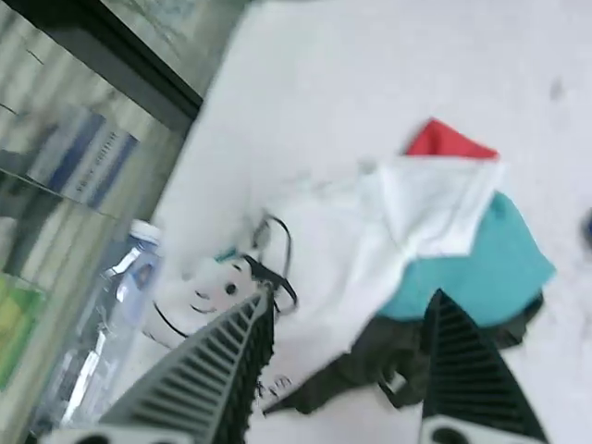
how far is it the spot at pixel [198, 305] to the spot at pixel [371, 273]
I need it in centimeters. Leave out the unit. 13.3
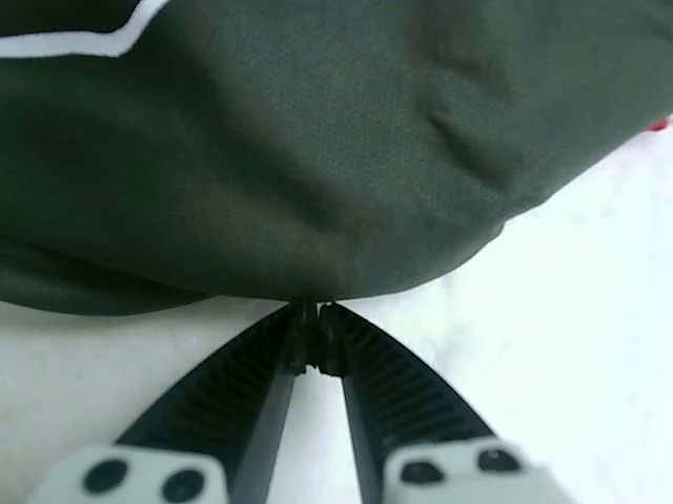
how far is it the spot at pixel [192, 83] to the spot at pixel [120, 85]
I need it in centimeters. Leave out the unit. 2.0
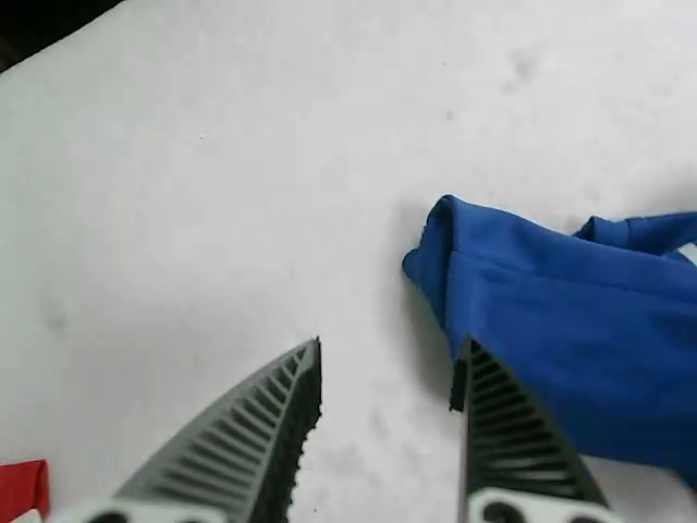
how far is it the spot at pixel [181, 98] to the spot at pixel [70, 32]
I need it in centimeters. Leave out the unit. 8.6
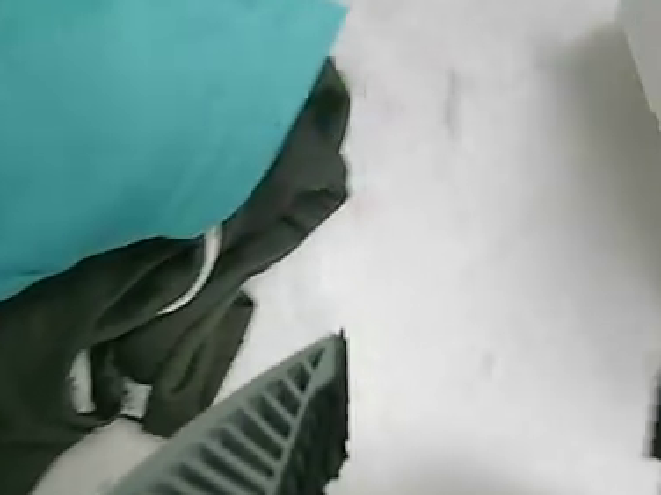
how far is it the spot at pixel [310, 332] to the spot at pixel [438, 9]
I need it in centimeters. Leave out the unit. 11.3
